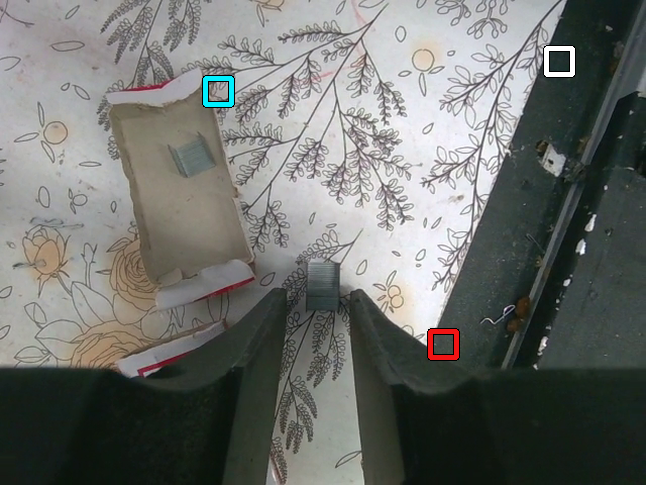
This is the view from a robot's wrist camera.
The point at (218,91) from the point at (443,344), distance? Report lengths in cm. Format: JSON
{"result_cm": 13.9}
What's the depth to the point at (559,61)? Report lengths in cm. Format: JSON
{"result_cm": 17.4}
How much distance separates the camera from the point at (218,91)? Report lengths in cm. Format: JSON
{"result_cm": 15.4}
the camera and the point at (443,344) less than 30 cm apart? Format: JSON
{"result": true}
